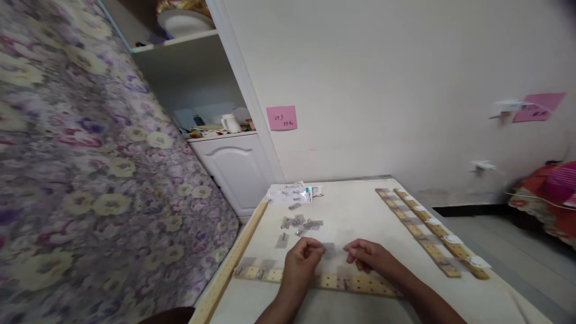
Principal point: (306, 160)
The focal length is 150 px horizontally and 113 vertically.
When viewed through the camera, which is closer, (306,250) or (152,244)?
(306,250)

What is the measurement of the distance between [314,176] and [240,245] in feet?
1.777

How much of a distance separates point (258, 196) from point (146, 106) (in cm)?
80.7

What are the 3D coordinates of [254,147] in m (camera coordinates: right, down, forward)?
(-0.285, -0.094, 0.797)

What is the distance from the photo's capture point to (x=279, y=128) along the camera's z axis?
2.396 ft

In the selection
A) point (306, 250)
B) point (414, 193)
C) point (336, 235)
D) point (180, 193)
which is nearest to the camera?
point (306, 250)

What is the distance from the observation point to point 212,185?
89.3cm

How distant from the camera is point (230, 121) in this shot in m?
0.811

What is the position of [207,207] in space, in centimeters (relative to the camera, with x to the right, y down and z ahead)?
(-60.8, 37.5, 88.9)

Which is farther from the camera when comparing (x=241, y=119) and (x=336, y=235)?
(x=241, y=119)

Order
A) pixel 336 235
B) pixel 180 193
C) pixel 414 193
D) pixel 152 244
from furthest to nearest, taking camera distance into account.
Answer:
1. pixel 414 193
2. pixel 180 193
3. pixel 152 244
4. pixel 336 235

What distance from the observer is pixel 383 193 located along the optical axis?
0.650 m

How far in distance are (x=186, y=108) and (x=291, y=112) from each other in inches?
34.89

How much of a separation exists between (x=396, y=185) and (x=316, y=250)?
0.576 metres

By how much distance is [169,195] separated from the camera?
0.739 meters

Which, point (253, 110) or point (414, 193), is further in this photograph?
point (414, 193)

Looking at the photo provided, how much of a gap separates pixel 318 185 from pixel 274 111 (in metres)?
0.542

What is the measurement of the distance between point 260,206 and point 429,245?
0.607m

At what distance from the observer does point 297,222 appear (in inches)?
21.51

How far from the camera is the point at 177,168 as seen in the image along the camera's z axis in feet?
2.501

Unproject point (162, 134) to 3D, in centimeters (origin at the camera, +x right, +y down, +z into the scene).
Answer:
(-69.2, -16.2, 69.8)

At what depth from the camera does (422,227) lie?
1.495ft

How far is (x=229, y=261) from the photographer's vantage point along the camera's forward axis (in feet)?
1.386
